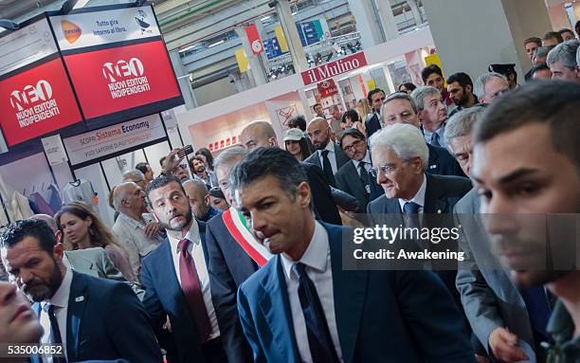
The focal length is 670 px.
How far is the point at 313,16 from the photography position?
28.8 metres

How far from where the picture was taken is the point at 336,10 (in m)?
29.2

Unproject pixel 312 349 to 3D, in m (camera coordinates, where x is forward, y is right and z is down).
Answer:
(2.07, 0.07, 0.52)

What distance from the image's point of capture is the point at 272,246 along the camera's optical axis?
6.97 feet

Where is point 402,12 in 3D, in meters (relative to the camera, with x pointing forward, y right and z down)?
(31.34, 5.28, -7.94)

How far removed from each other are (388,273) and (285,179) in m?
0.49

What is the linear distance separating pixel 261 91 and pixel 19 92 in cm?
763

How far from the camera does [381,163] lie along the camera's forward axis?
11.0 ft

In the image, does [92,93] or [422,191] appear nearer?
[422,191]

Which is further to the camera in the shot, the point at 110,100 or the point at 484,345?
the point at 110,100

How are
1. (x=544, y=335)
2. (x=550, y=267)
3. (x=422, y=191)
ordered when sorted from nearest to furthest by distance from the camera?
(x=550, y=267) → (x=544, y=335) → (x=422, y=191)

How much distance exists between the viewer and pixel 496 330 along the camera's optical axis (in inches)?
86.7

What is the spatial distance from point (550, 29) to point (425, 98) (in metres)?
3.62

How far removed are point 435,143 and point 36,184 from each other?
8634 millimetres

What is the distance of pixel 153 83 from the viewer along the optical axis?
11.2 metres

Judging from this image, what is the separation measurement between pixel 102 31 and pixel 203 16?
1379cm

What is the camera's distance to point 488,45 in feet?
23.7

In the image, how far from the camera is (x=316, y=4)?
28.4m

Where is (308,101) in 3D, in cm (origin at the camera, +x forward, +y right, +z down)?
(1742, 48, -208)

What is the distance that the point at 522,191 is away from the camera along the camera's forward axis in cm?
91

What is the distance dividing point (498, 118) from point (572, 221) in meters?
0.17

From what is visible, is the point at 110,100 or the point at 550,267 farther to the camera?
the point at 110,100

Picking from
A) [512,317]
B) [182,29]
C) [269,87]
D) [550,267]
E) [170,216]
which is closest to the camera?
[550,267]
